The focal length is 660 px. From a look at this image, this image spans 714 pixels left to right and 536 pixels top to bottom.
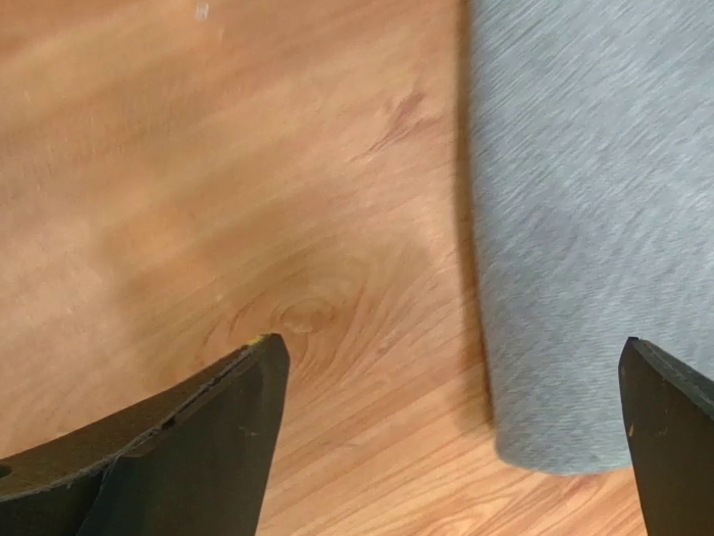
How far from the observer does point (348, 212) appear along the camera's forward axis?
195mm

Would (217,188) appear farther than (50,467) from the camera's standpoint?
Yes

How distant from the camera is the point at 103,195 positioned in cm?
18.0

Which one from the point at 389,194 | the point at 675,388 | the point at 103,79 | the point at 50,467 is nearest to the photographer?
the point at 50,467

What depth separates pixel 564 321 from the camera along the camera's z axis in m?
0.193

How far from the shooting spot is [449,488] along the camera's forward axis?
21.9 centimetres

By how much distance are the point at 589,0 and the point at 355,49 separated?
7.6cm

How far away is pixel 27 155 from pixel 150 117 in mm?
30

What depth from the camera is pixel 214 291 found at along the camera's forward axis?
190mm

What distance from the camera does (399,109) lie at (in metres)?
0.193

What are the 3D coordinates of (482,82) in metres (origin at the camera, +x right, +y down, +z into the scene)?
(0.037, -0.054, 0.190)

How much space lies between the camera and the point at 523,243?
0.193m

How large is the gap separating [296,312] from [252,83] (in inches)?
2.55

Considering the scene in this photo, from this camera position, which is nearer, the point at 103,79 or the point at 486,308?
the point at 103,79

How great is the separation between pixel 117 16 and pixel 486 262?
0.117m

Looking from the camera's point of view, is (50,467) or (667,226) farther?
(667,226)

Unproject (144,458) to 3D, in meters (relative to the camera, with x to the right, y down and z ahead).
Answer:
(-0.026, 0.024, 0.086)

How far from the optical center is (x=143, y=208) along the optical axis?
0.183 metres

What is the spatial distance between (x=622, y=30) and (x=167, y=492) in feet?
0.616

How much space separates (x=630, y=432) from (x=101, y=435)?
0.100 meters

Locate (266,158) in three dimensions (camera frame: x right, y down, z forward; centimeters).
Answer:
(-2.4, -3.0, 18.7)

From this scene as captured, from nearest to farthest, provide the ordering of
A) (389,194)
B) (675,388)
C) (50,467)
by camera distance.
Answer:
(50,467) < (675,388) < (389,194)

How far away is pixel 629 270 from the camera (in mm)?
203
